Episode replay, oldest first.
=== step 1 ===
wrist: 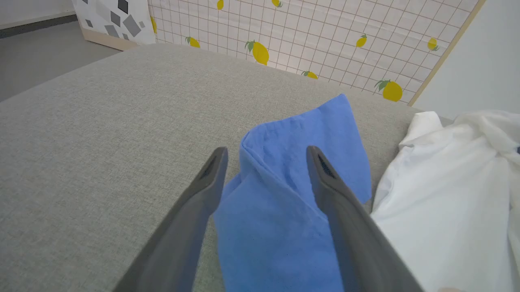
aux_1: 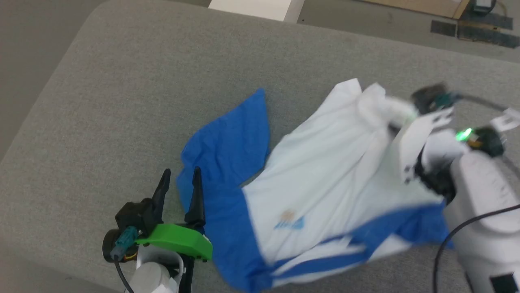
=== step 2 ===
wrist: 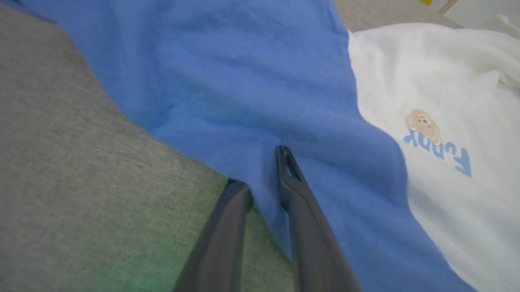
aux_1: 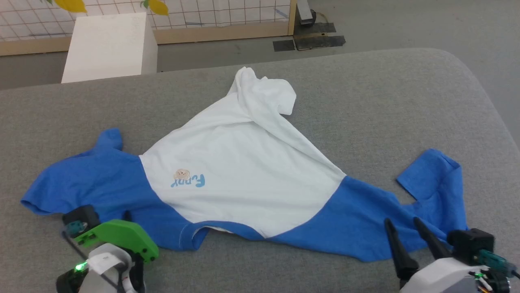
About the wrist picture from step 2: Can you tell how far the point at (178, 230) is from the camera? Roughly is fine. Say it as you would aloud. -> nine centimetres
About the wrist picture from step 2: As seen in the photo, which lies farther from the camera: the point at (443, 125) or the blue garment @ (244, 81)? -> the point at (443, 125)
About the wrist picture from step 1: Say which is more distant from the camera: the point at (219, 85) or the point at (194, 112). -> the point at (219, 85)
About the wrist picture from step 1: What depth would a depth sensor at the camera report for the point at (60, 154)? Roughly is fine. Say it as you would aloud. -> eighteen centimetres
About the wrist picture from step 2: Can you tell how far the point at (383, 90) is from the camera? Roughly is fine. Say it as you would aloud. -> thirteen centimetres
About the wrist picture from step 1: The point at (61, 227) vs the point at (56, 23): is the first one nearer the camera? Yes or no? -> yes
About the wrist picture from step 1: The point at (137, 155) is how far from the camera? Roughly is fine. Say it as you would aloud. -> nineteen centimetres
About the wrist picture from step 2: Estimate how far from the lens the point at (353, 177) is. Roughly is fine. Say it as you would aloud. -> ten centimetres
